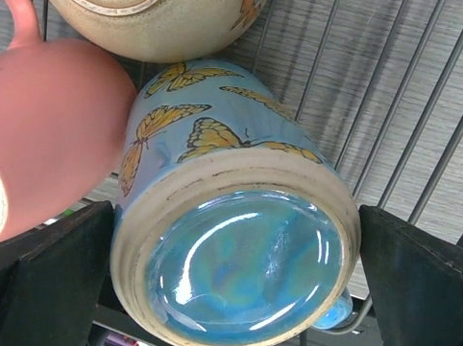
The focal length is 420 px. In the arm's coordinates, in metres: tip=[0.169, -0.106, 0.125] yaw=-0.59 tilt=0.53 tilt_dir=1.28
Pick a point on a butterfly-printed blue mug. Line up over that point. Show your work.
Butterfly-printed blue mug: at (236, 247)
Where the gripper would land: (232, 216)
Gap right in the image: about 0.006 m
Gap up in the image: about 0.003 m
Image right, in the arm's axes = (cos(yaw), sin(yaw)) = (cos(-0.59), sin(-0.59)) = (0.831, -0.556)
Image up, in the arm's axes = (-sin(yaw), cos(yaw)) = (0.556, 0.831)
Move = gap right * image right + gap up * image up = 0.006 * (0.831, -0.556) + 0.003 * (0.556, 0.831) = (0.007, -0.001) m
Target = tip + move = (0.169, -0.106) + (0.007, -0.001) = (0.176, -0.107) m
Distance to move = sqrt(0.007^2 + (-0.001)^2) = 0.007 m
Already lined up (within 0.02 m)? 0.007 < 0.02, so yes
